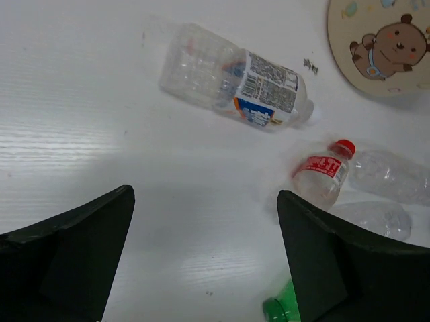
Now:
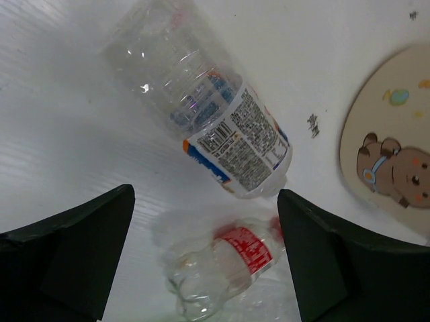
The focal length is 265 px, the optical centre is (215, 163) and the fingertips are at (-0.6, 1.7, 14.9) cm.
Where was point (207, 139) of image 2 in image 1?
[245, 89]
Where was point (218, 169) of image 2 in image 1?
[262, 107]
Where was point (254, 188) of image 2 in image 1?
[291, 108]
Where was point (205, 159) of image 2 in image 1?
[251, 103]
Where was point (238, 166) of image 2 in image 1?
[273, 98]
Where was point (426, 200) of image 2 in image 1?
[417, 52]
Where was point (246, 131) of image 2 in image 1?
[264, 74]
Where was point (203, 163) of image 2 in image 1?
[252, 108]
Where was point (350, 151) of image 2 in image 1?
[348, 66]
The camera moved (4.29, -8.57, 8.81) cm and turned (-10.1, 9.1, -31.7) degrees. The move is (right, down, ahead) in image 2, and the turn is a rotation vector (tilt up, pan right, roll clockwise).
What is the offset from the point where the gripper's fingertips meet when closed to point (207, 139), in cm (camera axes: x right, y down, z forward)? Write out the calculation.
Same point in image 1: (245, 89)
Lens distortion: small
With the camera's turn undone = (245, 89) rotated by (10.1, -9.1, 31.7) degrees = (254, 57)
Parallax in y = 57 − 139 = -82 px
Pixels from centre = 57 − 163 = -106 px
Depth = (focal length × move down − pixels from centre × move ahead) ÷ parallax = (265 × (-8.57) − (-106) × 8.81) ÷ (-82) = (-2271.05 − (-933.86)) ÷ (-82) = -1337.19 ÷ (-82) = 16.3 cm
Right of the camera = (x − centre x) × depth ÷ focal length = (207 − 215) × 16.3 ÷ 265 = -0.5 cm
Down from the camera = (y − centre y) × depth ÷ focal length = (139 − 163) × 16.3 ÷ 265 = -1.5 cm
From the fingertips = (right, down, depth) − fingertips = (-0.5, -1.5, 16.3) − (-0.6, 1.7, 14.9) = (0.1, -3.2, 1.4) cm
Between the fingers? no
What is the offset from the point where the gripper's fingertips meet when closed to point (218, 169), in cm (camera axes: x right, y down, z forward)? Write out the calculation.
Same point in image 1: (262, 107)
Lens distortion: small
With the camera's turn undone = (262, 107) rotated by (10.1, -9.1, 31.7) degrees = (258, 83)
Parallax in y = 83 − 169 = -86 px
Pixels from centre = 83 − 163 = -80 px
Depth = (focal length × move down − pixels from centre × move ahead) ÷ parallax = (265 × (-8.57) − (-80) × 8.81) ÷ (-86) = (-2271.05 − (-704.8)) ÷ (-86) = -1566.25 ÷ (-86) = 18.2 cm
Right of the camera = (x − centre x) × depth ÷ focal length = (218 − 215) × 18.2 ÷ 265 = 0.2 cm
Down from the camera = (y − centre y) × depth ÷ focal length = (169 − 163) × 18.2 ÷ 265 = 0.4 cm
From the fingertips = (right, down, depth) − fingertips = (0.2, 0.4, 18.2) − (-0.6, 1.7, 14.9) = (0.8, -1.3, 3.3) cm
Between the fingers? no
